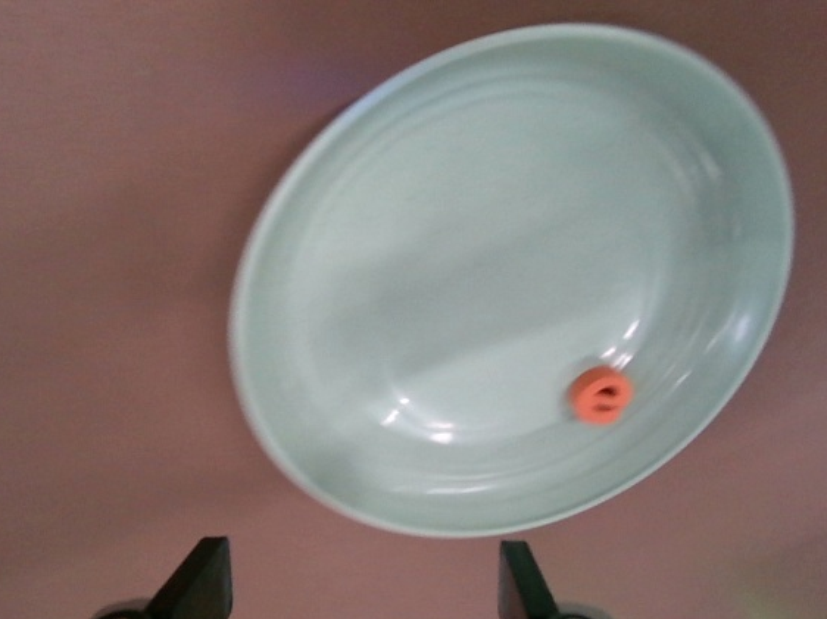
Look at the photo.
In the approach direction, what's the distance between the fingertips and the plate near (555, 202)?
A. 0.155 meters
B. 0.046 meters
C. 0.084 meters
B.
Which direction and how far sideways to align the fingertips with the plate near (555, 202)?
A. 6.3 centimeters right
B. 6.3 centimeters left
A.
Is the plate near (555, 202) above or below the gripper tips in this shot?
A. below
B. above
B.
